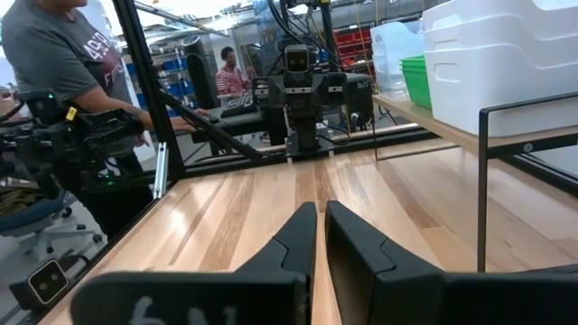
<question>What's the camera's distance to the surface at (x=409, y=215)?</question>
<answer>Approximately 424 millimetres.</answer>
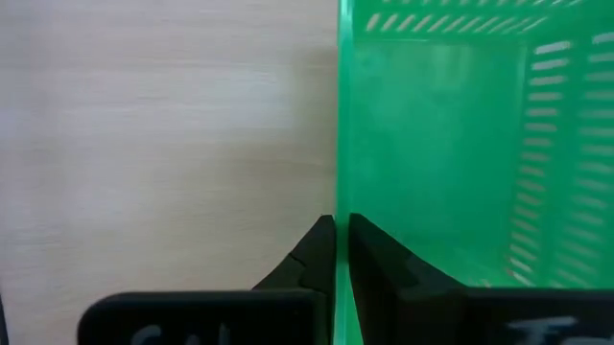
<question>What's the camera's distance to the surface at (x=164, y=207)?</question>
<answer>Approximately 150 millimetres.</answer>
